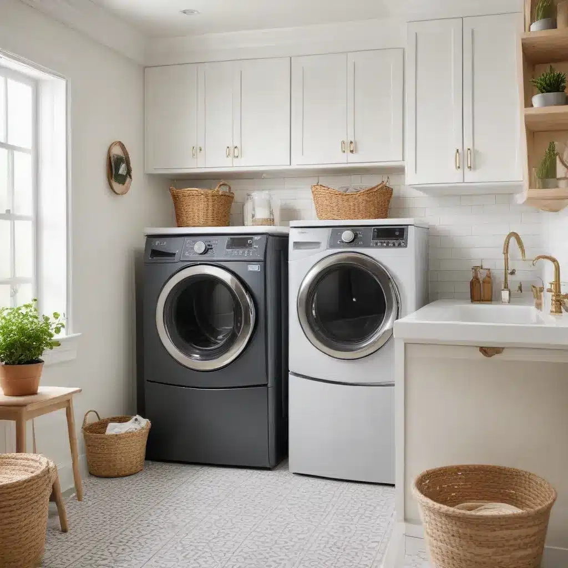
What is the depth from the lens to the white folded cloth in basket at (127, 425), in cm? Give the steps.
Edges: (105, 432), (148, 420)
Real size across the line of sight ≈ 23.9 cm
Apparent size = sqrt((148 - 105)^2 + (432 - 420)^2) = 45 px
Focal length ≈ 680 px
Distance from the camera = focal length * real size / apparent size = 680 * 23.9 / 45 = 361.2 cm
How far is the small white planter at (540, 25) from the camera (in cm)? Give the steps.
Edges: (530, 26), (555, 23)
Real size across the line of sight ≈ 9.9 cm
Apparent size = sqrt((555 - 530)^2 + (26 - 23)^2) = 25 px
Distance from the camera = focal length * real size / apparent size = 680 * 9.9 / 25 = 269.3 cm
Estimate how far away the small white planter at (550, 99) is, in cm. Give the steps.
Edges: (531, 101), (566, 97)
Real size across the line of sight ≈ 13.5 cm
Apparent size = sqrt((566 - 531)^2 + (101 - 97)^2) = 35 px
Distance from the camera = focal length * real size / apparent size = 680 * 13.5 / 35 = 262.3 cm
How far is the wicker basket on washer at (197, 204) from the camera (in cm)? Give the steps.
Edges: (170, 196), (234, 196)
Real size across the line of sight ≈ 37.6 cm
Apparent size = 234 - 170 = 64 px
Distance from the camera = focal length * real size / apparent size = 680 * 37.6 / 64 = 399.5 cm
